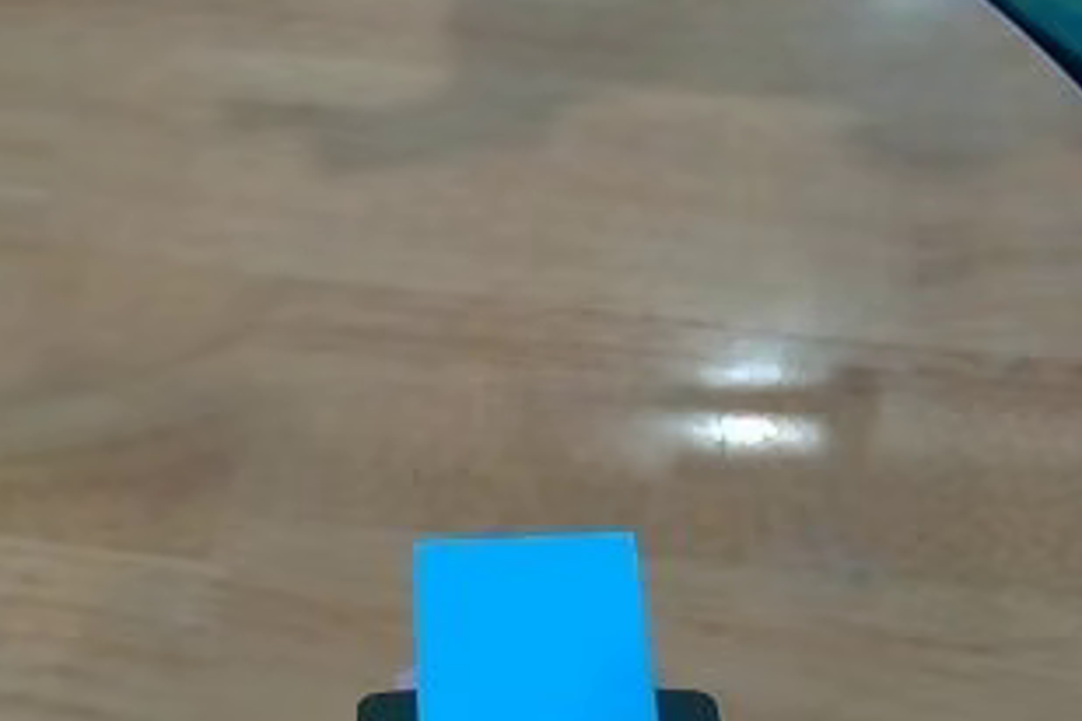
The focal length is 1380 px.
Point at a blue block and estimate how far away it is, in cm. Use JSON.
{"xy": [533, 670], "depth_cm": 16.7}
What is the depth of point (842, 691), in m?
0.275
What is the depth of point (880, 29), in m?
0.379
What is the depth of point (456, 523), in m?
0.296
